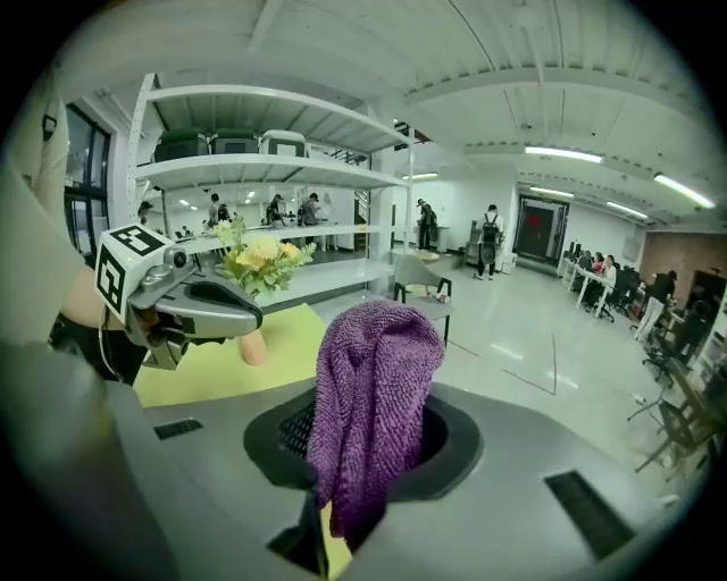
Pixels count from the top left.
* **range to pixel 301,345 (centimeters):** 45
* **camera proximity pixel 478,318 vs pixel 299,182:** pixel 299,182
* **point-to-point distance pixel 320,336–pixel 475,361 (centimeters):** 150
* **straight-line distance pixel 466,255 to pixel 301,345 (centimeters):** 502
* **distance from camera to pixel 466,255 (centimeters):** 433
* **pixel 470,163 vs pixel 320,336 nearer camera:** pixel 320,336
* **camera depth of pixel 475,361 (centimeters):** 134
